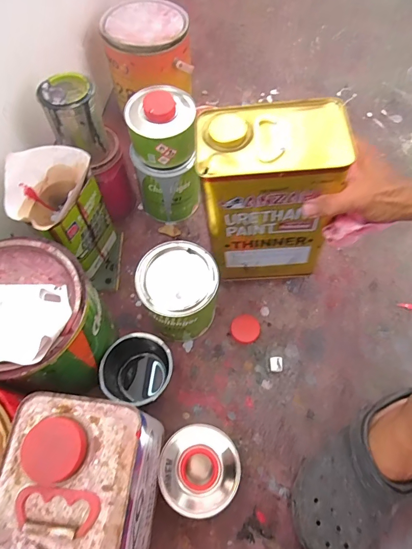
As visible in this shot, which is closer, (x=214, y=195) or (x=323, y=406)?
(x=214, y=195)

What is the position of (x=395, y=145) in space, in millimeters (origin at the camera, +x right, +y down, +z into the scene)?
(394, -267, 757)

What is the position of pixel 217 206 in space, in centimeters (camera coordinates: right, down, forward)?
(1.4, -8.1, 43.2)

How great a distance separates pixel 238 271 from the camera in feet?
1.881

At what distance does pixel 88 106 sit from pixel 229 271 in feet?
1.008

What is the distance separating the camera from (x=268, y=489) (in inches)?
19.60

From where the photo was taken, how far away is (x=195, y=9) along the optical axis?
3.172ft

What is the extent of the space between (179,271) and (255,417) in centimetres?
24.3

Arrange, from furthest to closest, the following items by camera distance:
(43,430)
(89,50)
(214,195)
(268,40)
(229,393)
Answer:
(268,40)
(89,50)
(229,393)
(214,195)
(43,430)

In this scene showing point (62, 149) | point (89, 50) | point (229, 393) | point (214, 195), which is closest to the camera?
point (214, 195)

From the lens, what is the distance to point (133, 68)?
654 millimetres

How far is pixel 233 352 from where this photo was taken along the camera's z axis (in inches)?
22.53

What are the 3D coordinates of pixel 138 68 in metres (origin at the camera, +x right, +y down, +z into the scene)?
(-0.121, -0.368, 0.652)

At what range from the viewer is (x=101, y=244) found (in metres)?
0.592

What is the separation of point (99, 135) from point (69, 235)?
161mm

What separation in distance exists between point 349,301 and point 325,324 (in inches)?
2.41

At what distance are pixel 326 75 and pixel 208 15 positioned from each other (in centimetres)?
36.5

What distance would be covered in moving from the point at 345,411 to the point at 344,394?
2.5 cm

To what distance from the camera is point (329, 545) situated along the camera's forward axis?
43.5 centimetres

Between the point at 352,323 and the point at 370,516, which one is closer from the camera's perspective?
the point at 370,516

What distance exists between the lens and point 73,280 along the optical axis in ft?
1.362

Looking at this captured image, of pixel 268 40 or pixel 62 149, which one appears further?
pixel 268 40

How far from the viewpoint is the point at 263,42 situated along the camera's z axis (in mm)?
890
